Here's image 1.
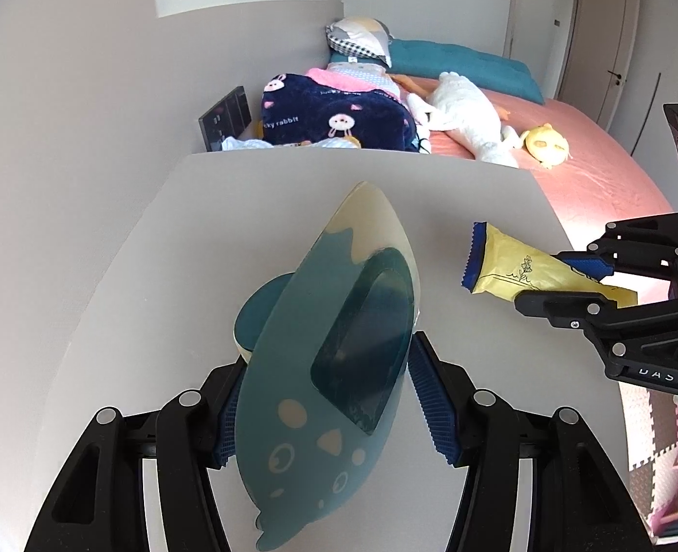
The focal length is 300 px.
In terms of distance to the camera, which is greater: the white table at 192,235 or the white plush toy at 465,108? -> white plush toy
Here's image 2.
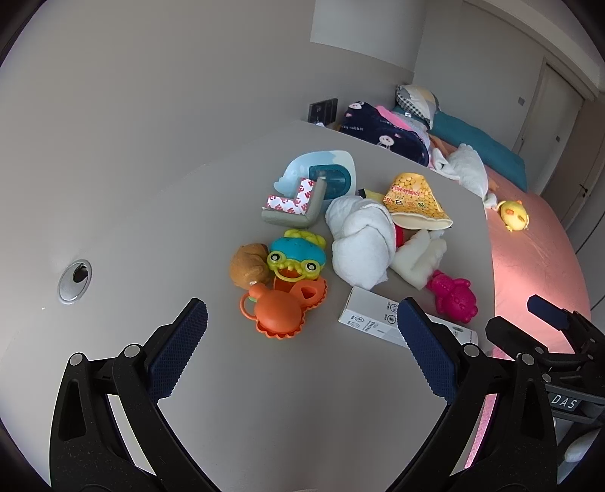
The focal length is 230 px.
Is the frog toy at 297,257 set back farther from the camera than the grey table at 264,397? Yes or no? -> yes
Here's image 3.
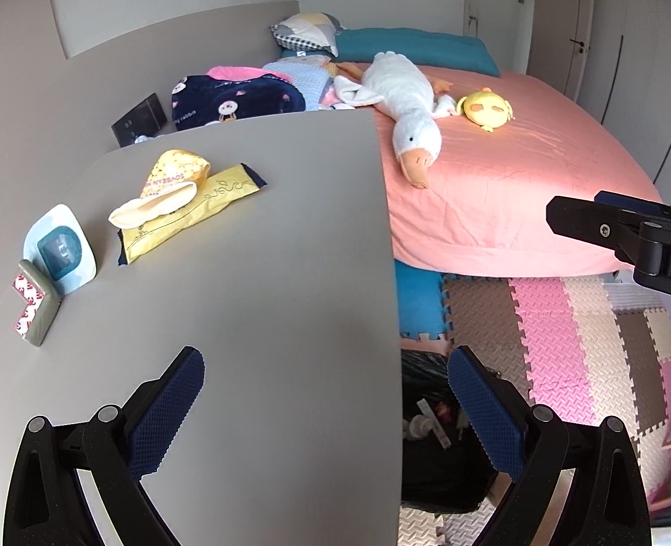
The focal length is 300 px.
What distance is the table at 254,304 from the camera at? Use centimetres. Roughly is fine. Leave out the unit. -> 19
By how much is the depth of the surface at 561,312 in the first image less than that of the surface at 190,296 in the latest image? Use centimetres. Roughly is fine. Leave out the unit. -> 7
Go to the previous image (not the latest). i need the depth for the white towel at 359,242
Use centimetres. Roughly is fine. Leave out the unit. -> 19
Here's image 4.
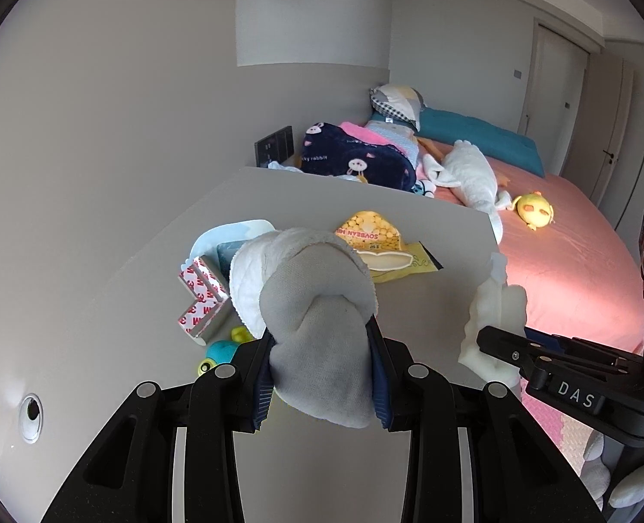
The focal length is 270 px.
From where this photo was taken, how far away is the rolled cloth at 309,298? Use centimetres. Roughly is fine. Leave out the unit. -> 10
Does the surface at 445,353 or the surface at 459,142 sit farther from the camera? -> surface at 459,142
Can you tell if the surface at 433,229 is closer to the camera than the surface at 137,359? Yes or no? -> no
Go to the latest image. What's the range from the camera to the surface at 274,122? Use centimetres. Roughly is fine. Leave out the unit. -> 58
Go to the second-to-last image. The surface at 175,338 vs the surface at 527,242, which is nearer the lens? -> surface at 175,338
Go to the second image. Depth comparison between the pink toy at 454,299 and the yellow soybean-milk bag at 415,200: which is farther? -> yellow soybean-milk bag
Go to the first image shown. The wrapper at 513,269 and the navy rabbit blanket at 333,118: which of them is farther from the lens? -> navy rabbit blanket
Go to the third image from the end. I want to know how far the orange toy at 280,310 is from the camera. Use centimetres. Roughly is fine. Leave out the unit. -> 17
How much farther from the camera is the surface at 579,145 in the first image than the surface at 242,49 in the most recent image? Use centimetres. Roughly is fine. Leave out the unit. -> 68
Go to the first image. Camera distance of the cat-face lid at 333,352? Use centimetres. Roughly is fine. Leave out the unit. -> 7
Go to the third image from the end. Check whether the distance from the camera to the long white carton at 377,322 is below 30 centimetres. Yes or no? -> yes
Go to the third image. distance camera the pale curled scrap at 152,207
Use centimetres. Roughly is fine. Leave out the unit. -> 20
